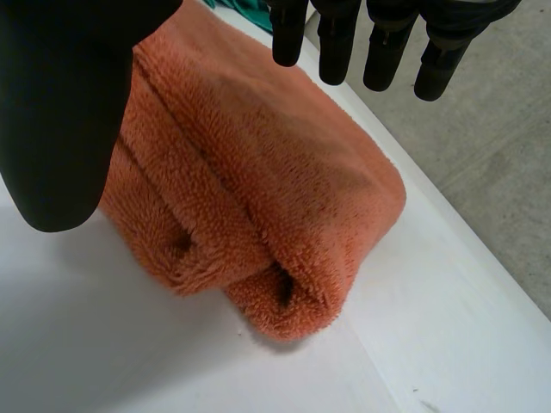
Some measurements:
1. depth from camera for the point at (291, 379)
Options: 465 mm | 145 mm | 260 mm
145 mm
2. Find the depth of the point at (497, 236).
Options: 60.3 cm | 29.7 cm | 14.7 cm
60.3 cm
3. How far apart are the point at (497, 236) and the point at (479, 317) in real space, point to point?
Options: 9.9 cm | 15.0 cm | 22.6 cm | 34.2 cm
34.2 cm
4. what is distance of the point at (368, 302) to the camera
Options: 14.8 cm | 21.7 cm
21.7 cm
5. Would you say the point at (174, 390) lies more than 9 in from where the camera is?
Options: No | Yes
No
